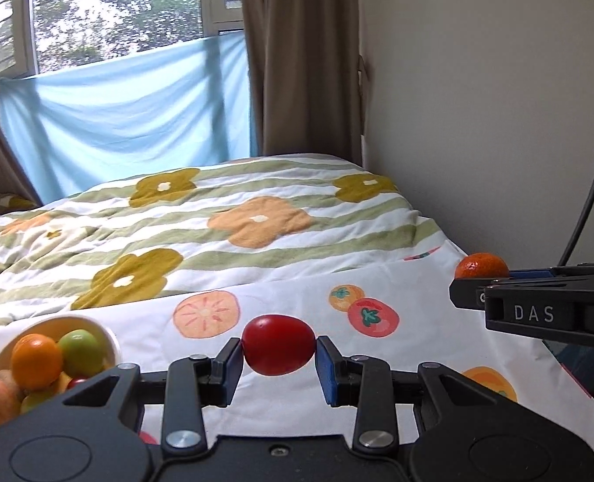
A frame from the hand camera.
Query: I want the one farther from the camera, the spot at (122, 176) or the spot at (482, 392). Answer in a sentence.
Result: Comparing how far the spot at (122, 176) and the spot at (482, 392) are from the camera, the farther is the spot at (122, 176).
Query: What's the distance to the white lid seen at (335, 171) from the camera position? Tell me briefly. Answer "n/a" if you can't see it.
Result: n/a
